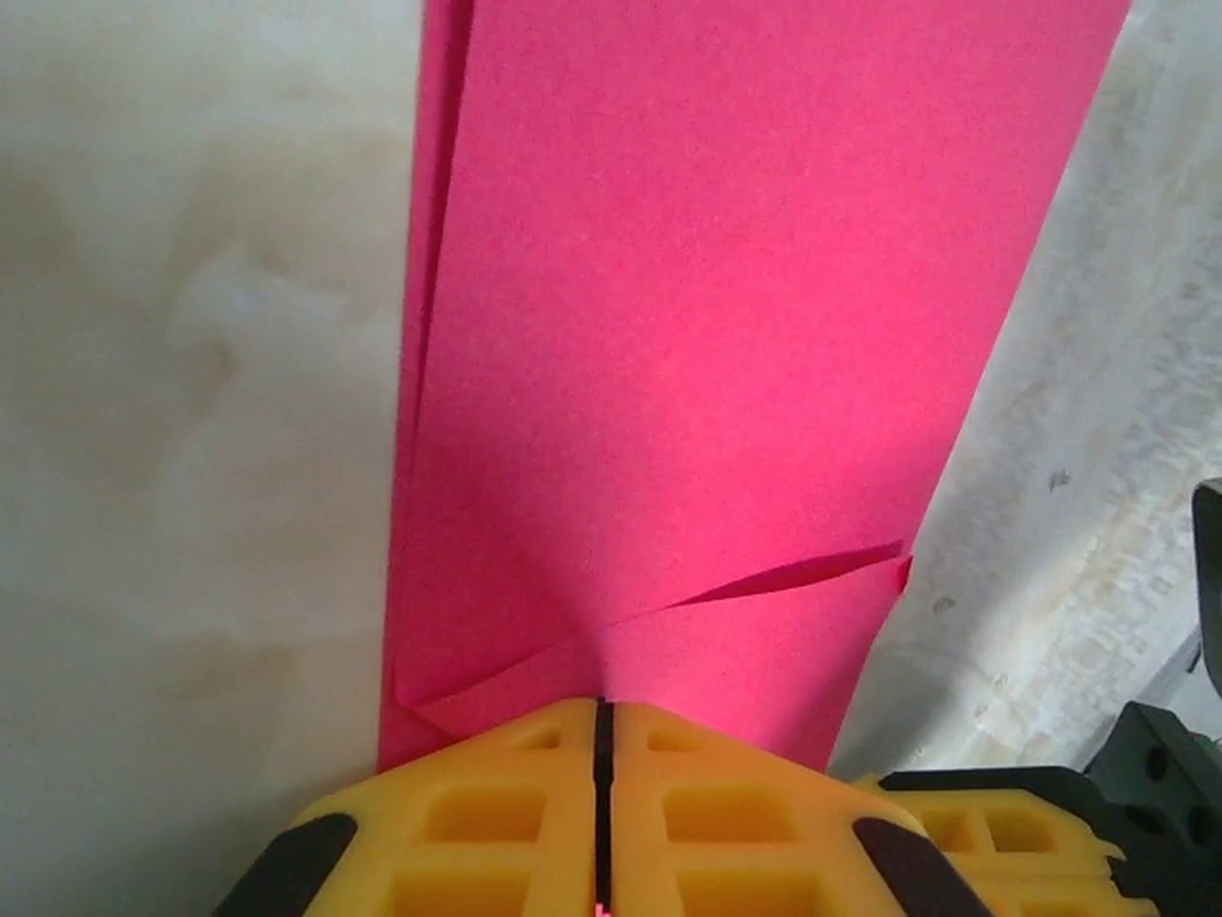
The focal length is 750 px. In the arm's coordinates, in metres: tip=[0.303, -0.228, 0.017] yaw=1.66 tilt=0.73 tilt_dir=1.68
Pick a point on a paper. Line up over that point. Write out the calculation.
Paper: pixel (709, 346)
Spot straight below the gripper: (592, 728)
Offset right in the picture ≈ 0.015 m
Offset up in the picture ≈ 0.048 m
Picture right, in the arm's axes = (cos(yaw), sin(yaw)) = (cos(1.66), sin(1.66)) = (-0.089, 0.996)
Picture up, in the arm's axes = (-sin(yaw), cos(yaw)) = (-0.996, -0.089)
Move = offset right * picture right + offset up * picture up = 0.015 * (-0.089, 0.996) + 0.048 * (-0.996, -0.089) = (-0.049, 0.011) m
Goal = tip + move = (0.303, -0.228) + (-0.049, 0.011) = (0.254, -0.217) m
Distance to move = sqrt((-0.049)^2 + 0.011^2) = 0.050 m
Lined up before moving (within 0.02 m)? 0.050 >= 0.02, so no
